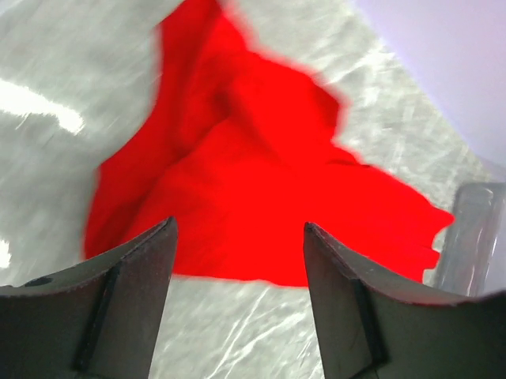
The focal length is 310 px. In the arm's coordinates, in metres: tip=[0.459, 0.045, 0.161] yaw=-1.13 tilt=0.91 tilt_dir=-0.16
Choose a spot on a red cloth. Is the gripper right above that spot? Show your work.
Red cloth: at (232, 155)
Where the gripper would land: (147, 187)
Offset right in the image ≈ 0.077 m
Offset up in the image ≈ 0.025 m
Image right, in the arm's axes = (cos(yaw), sin(yaw)) = (cos(-1.13), sin(-1.13)) = (0.427, -0.904)
Image up, in the arm's axes = (-sin(yaw), cos(yaw)) = (0.904, 0.427)
Move = offset right * image right + offset up * image up = 0.077 * (0.427, -0.904) + 0.025 * (0.904, 0.427) = (0.055, -0.059) m
New position = tip + move = (0.459, 0.045) + (0.055, -0.059) = (0.514, -0.014) m
Distance to move = sqrt(0.055^2 + (-0.059)^2) = 0.081 m
Lined up (within 0.02 m)? 0.081 >= 0.02, so no
